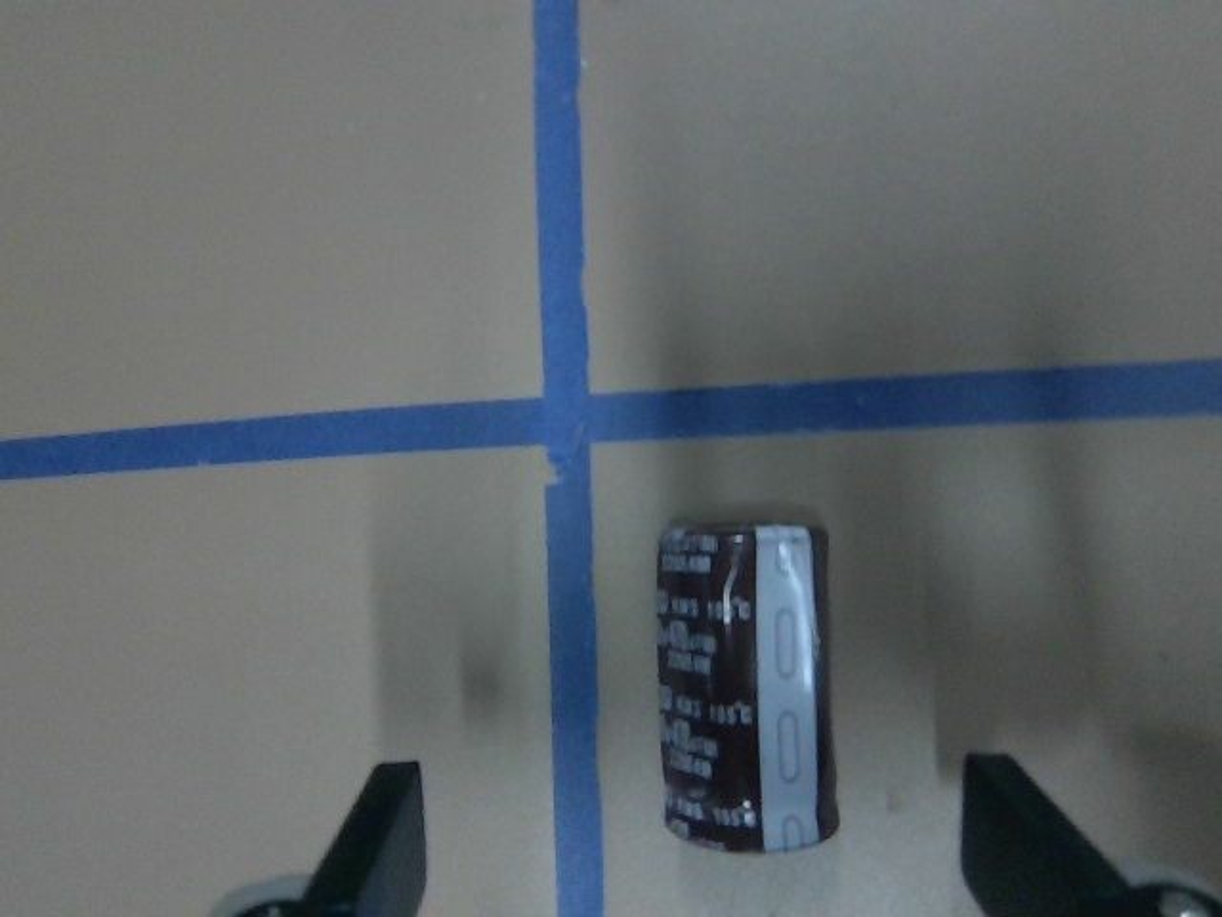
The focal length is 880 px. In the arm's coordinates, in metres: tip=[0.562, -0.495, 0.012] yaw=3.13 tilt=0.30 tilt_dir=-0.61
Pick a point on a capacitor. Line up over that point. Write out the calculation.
Capacitor: pixel (747, 686)
Going straight down, the gripper lands at: (684, 778)
Offset right in the picture ≈ 0.014 m
Offset up in the picture ≈ 0.021 m
Picture right, in the arm's axes = (cos(yaw), sin(yaw)) = (cos(3.13), sin(3.13)) = (-1.000, 0.012)
Picture up, in the arm's axes = (-sin(yaw), cos(yaw)) = (-0.012, -1.000)
Move = offset right × picture right + offset up × picture up = 0.014 × (-1.000, 0.012) + 0.021 × (-0.012, -1.000) = (-0.014, -0.021) m
Target = tip + move = (0.562, -0.495) + (-0.014, -0.021) = (0.548, -0.516) m
Length of the move = √((-0.014)² + (-0.021)²) = 0.025 m
Already lined up (within 0.02 m)? 0.025 ≥ 0.02, so no
